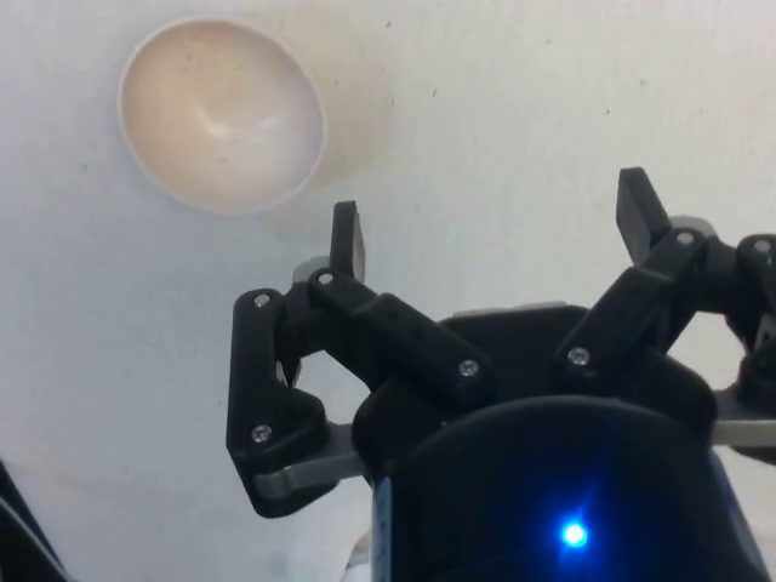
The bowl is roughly 0.115 m across.
